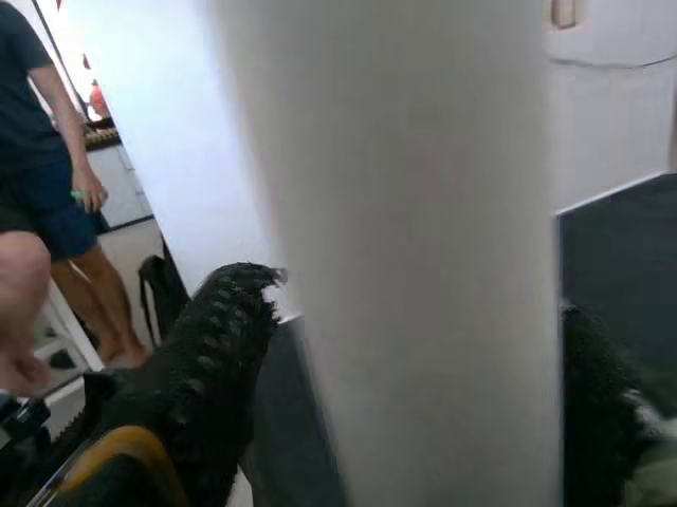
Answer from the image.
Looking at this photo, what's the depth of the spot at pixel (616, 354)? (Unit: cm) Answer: 6.4 centimeters
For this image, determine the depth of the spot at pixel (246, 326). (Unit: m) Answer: 0.073 meters
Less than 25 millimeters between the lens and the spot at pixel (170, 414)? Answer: no
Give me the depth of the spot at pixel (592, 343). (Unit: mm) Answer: 64 millimeters
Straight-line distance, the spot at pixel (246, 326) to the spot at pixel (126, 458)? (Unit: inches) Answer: 1.0 inches
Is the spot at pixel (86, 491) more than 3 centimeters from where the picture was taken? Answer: yes
